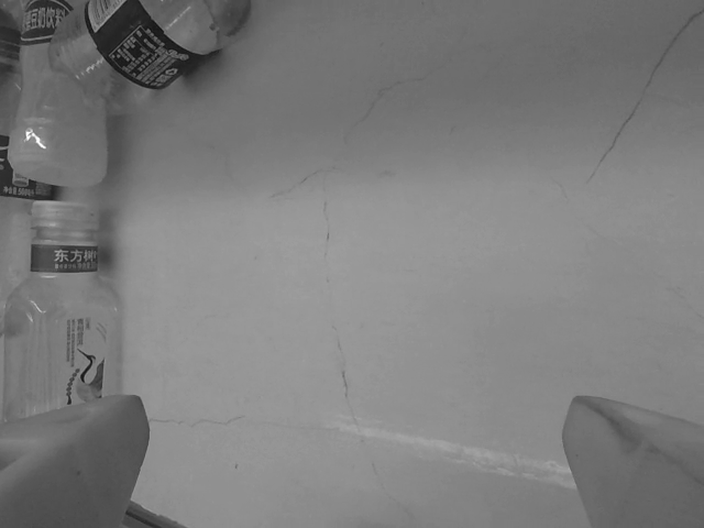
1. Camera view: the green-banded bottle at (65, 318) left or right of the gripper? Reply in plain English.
Relative to the gripper, the green-banded bottle at (65, 318) is on the left.
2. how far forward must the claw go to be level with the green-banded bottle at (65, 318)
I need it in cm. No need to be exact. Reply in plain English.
The approach-axis offset between the TCP and the green-banded bottle at (65, 318) is 17 cm.
